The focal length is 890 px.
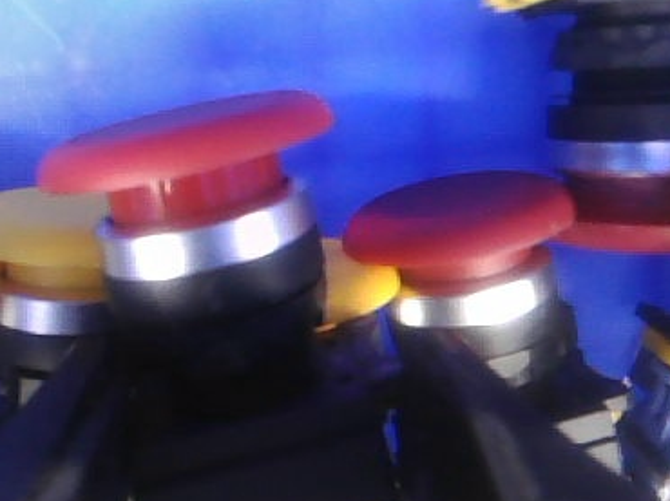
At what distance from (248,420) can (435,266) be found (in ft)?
0.127

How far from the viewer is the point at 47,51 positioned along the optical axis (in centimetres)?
14.9

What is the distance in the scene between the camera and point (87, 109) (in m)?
0.152

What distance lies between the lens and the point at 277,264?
0.111 m

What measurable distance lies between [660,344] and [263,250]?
0.080 metres

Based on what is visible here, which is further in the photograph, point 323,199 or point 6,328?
point 323,199

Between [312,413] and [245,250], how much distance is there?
0.076 ft

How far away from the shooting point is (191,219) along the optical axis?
0.109 metres

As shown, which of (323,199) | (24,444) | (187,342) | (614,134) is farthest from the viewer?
(323,199)

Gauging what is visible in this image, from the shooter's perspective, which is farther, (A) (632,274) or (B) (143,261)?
(A) (632,274)

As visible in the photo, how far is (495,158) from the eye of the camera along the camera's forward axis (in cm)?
16.3

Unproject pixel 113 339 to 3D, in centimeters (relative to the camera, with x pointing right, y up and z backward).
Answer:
(-3.0, -1.2, -12.0)

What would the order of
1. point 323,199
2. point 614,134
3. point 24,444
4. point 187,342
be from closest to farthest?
point 24,444, point 187,342, point 614,134, point 323,199

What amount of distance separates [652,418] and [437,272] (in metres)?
0.049

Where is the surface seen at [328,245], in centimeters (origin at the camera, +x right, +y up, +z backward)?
(-0.1, 0.1, -14.2)

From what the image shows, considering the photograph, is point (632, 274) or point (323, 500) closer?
point (323, 500)

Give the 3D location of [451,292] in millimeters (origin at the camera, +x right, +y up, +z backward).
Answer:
(17, -6, -135)

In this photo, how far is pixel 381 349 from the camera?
0.418 feet

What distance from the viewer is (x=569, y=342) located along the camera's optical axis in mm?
146

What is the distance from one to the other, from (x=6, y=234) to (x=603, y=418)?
0.092 metres

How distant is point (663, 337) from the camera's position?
15.6cm

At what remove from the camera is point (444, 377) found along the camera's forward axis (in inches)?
4.35

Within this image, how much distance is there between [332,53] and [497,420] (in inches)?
3.11
